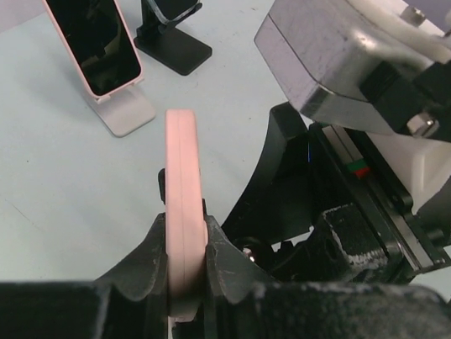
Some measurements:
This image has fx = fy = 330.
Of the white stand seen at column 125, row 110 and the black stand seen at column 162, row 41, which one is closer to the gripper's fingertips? The white stand
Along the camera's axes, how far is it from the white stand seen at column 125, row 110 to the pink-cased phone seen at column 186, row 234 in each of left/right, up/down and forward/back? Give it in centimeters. Right by 9.2 cm, then down by 10.6 cm, then back by 34.2 cm
